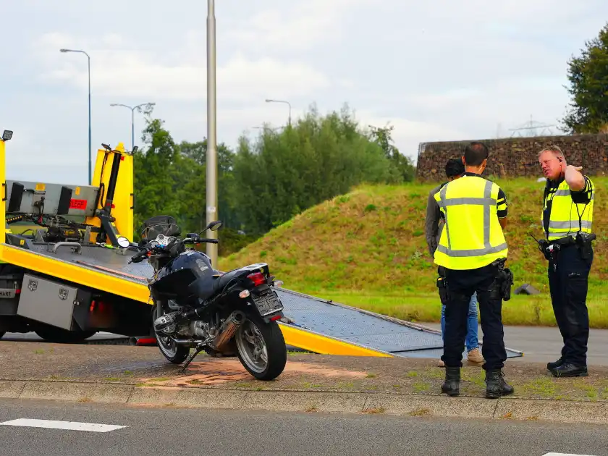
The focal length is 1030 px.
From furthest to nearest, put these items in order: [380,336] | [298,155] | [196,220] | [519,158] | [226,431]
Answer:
[196,220] > [298,155] > [519,158] > [380,336] > [226,431]

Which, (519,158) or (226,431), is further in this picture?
(519,158)

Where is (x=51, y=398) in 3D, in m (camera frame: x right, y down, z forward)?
(-2.03, 1.37, 8.34)

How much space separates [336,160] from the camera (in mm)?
56395

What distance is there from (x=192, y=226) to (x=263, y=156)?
16.8 metres

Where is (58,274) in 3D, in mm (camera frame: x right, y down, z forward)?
(-3044, 578, 12819)

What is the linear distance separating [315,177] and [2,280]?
4290cm

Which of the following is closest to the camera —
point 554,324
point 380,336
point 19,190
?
point 380,336

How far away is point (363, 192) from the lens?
39.4 meters

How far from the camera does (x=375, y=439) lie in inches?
251

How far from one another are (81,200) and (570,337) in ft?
28.2

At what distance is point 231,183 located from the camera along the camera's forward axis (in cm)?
5887

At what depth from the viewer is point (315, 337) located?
10.9 m

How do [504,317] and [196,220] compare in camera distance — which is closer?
[504,317]

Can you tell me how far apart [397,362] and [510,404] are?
2601 millimetres

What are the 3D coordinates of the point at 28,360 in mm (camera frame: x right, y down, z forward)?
(-2678, 1292, 10066)

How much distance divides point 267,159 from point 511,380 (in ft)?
160

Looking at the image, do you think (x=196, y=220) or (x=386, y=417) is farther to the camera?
(x=196, y=220)

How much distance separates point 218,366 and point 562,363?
313 centimetres

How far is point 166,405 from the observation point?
789cm

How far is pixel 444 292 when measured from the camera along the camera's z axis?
7614 millimetres

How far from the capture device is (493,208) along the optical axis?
24.4ft

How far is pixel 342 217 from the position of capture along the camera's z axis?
122 ft
